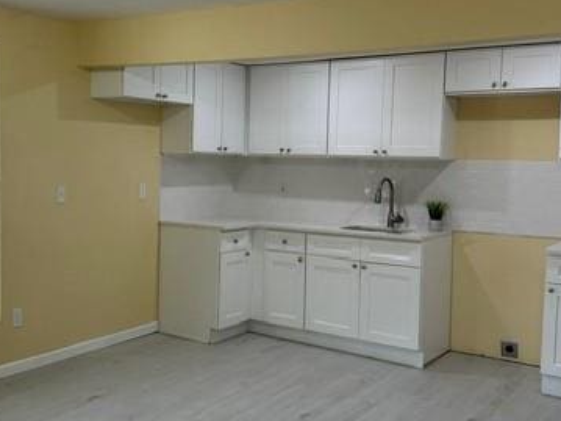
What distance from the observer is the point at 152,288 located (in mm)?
5230

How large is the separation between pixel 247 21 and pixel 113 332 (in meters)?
2.53

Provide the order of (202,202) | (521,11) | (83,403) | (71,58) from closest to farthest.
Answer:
1. (521,11)
2. (83,403)
3. (71,58)
4. (202,202)

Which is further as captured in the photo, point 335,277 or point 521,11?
point 335,277

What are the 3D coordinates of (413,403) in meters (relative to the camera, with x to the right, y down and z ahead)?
(0.77, 1.12, 3.95)

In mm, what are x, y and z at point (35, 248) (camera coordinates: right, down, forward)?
(-1628, 248, 4283)

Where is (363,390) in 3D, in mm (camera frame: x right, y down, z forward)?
(504, 1106, 4137)

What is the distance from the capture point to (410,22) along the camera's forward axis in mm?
3310

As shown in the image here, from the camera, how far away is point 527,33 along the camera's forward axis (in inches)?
120

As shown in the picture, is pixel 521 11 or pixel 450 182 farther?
pixel 450 182

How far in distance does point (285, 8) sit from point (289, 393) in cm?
227

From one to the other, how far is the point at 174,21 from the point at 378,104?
163 cm

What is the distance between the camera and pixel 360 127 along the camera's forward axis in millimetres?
4917

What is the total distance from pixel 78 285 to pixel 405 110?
2627mm

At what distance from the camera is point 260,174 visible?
5826mm

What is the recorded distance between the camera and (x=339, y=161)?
17.8 feet

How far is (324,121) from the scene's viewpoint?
5.07 meters

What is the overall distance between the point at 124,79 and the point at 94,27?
15.6 inches

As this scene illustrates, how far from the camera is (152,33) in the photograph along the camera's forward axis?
413 cm

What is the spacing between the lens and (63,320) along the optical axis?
4.52 metres

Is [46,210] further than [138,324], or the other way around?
[138,324]

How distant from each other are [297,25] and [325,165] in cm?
199

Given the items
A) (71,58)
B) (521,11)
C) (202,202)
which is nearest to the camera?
(521,11)
